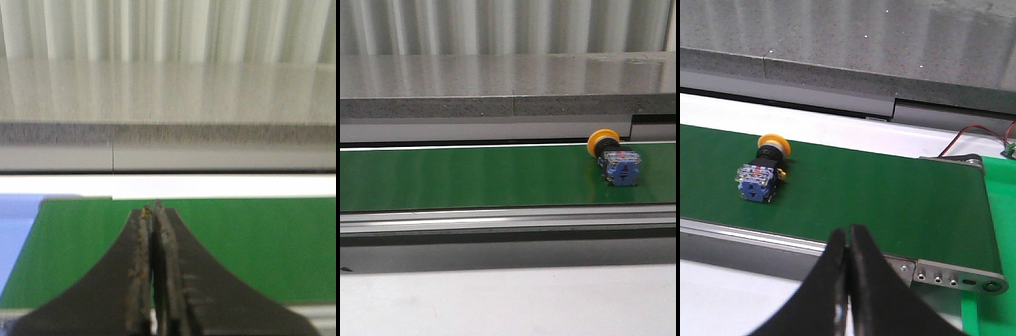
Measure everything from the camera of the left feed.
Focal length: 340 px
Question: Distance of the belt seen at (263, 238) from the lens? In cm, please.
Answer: Around 32.9 cm.

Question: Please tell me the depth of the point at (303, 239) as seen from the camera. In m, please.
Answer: Around 0.330 m.

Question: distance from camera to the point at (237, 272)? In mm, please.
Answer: Around 288 mm.

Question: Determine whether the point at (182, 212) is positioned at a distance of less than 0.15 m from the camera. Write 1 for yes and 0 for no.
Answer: 0

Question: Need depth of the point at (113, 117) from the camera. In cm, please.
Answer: Around 54.4 cm.

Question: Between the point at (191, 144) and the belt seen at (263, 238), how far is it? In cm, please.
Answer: Around 26.0 cm.

